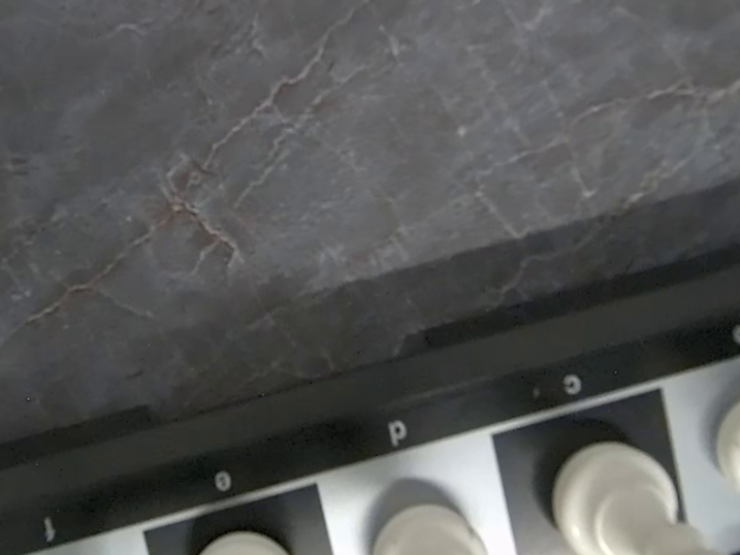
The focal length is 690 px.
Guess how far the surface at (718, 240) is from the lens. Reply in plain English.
The surface at (718, 240) appears at a camera distance of 152 millimetres.
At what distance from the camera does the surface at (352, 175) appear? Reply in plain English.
The depth of the surface at (352, 175) is 135 millimetres.
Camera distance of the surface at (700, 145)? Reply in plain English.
The surface at (700, 145) is at a depth of 149 millimetres.
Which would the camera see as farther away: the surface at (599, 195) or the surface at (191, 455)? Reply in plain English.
Comparing how far the surface at (599, 195) and the surface at (191, 455) are from the camera, the farther is the surface at (599, 195).
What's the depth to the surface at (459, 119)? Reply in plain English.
Along the camera's viewing axis, the surface at (459, 119) is 137 millimetres out.
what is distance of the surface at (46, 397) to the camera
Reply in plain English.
The surface at (46, 397) appears at a camera distance of 128 millimetres.
